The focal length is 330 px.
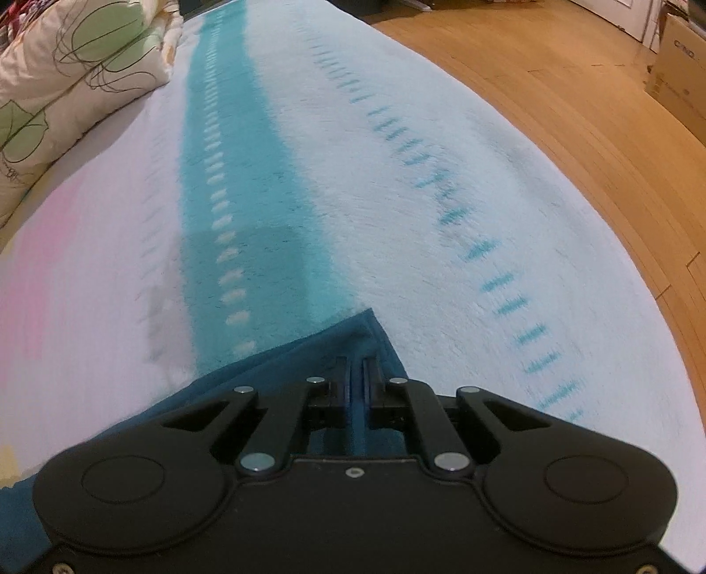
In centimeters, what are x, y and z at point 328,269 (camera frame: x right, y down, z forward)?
(-1.8, -1.4, 19.7)

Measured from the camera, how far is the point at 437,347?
0.168m

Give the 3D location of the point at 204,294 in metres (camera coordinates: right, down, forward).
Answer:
(-0.104, 0.001, 0.206)

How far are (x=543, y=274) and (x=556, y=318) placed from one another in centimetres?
2.7

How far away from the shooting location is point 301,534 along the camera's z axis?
40 mm

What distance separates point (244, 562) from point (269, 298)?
17.1 centimetres

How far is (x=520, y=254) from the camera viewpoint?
178 mm

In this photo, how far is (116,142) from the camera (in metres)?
0.328

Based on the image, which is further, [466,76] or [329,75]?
[466,76]

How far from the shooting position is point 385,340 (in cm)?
17.2

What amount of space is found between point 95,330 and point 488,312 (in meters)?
0.299

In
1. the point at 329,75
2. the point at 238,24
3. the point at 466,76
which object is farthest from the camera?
the point at 466,76

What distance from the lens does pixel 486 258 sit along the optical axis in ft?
0.596

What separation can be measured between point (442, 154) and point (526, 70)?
3.280 feet

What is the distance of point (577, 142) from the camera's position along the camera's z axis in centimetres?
66.1

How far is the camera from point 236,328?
192 millimetres

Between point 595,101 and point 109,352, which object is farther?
point 595,101

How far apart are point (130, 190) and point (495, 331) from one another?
1.151ft

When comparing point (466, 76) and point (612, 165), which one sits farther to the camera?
point (466, 76)

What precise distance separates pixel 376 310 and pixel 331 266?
0.040 meters

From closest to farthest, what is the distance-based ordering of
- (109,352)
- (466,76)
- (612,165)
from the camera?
(109,352), (612,165), (466,76)

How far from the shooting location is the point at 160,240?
234 mm

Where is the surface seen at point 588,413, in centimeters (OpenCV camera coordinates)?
(12.4, 6.5, 13.7)
